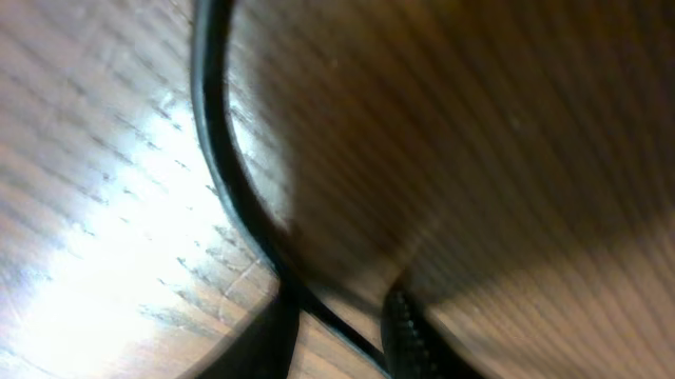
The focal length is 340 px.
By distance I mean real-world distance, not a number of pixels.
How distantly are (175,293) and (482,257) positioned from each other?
0.082 metres

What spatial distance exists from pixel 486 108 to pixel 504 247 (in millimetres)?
38

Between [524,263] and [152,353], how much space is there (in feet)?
0.379

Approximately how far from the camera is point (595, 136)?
2.64 inches

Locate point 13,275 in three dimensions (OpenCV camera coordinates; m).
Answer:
(-0.085, 0.022, 0.088)

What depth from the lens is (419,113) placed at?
64 millimetres

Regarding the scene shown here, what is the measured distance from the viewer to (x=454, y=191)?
0.243 ft

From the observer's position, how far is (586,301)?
0.096 m

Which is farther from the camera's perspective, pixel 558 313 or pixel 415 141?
pixel 558 313

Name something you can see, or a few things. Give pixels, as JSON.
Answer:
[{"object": "black cable", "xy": [215, 158]}]

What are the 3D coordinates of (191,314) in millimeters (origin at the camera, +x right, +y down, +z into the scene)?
(-43, 36, 98)

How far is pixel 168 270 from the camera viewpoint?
87 millimetres

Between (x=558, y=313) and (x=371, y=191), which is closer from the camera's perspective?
(x=371, y=191)

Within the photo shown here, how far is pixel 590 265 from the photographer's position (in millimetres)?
88

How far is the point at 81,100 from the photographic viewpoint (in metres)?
0.062

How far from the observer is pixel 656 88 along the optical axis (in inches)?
2.43

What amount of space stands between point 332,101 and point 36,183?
2.59 inches

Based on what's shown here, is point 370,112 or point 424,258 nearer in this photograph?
point 370,112
